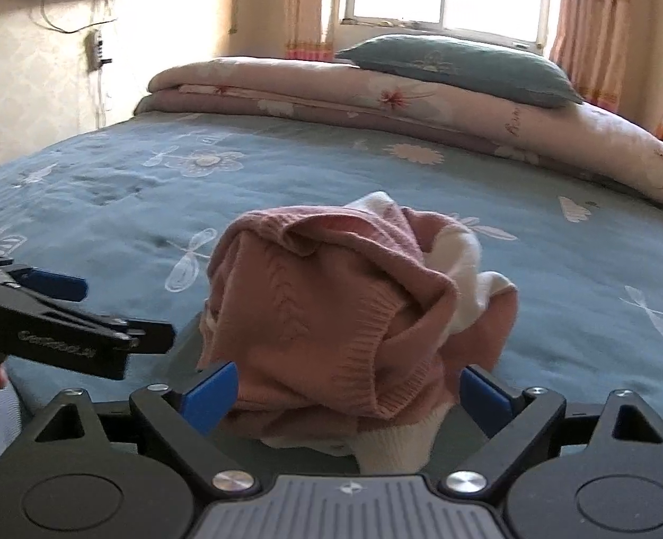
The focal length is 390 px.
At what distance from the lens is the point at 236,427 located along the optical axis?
0.784 ft

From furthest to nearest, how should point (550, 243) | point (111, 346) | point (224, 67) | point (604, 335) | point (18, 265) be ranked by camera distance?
1. point (224, 67)
2. point (550, 243)
3. point (604, 335)
4. point (18, 265)
5. point (111, 346)

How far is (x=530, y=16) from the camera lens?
195.8cm

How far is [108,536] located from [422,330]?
20.6 cm

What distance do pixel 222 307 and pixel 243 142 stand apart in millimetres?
725

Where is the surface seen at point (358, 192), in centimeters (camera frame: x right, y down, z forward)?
(4.5, -13.0, 66.0)

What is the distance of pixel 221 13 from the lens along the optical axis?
7.193ft

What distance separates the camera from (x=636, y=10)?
1.437 meters

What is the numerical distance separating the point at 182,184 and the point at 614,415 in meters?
0.711

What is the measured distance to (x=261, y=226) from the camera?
10.42 inches

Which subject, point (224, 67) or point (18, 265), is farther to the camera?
point (224, 67)

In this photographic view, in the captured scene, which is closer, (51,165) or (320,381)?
(320,381)

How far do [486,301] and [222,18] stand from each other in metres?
2.746

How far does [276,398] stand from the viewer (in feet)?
0.768

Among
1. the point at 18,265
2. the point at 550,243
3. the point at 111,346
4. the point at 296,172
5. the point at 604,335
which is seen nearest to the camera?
the point at 111,346

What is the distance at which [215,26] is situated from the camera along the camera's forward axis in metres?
2.192

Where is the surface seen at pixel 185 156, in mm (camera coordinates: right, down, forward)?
(-325, -251, 811)

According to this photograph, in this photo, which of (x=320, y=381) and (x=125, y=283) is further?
(x=125, y=283)

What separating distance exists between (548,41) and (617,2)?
1.894 feet

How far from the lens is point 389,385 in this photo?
225mm

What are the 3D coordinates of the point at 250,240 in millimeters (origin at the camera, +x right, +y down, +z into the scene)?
(-57, -20, 273)

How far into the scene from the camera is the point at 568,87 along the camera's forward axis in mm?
826

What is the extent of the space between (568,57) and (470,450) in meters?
2.450
